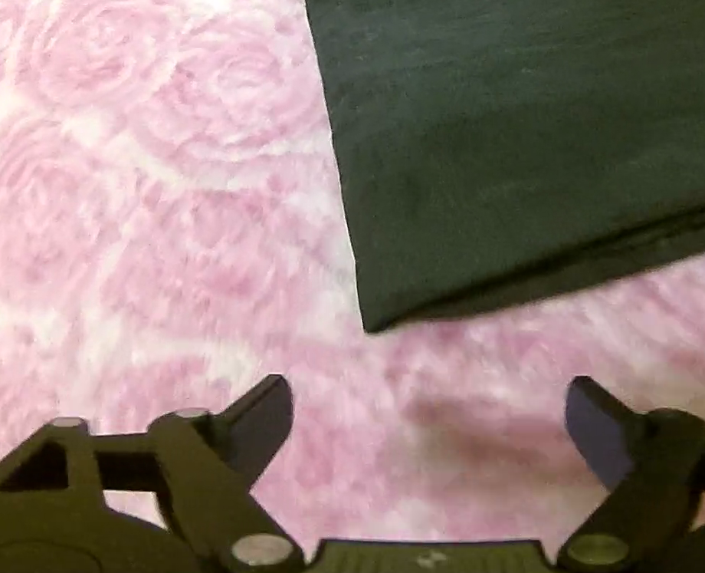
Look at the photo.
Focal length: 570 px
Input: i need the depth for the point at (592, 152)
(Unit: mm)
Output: 238 millimeters
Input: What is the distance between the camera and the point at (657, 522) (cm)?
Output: 6.4 centimeters
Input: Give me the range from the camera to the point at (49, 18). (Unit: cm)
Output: 35.8 centimeters
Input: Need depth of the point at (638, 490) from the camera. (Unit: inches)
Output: 2.8 inches
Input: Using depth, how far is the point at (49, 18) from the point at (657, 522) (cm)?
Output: 47.1 centimeters
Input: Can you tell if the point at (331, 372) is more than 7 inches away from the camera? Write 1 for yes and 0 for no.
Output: 1
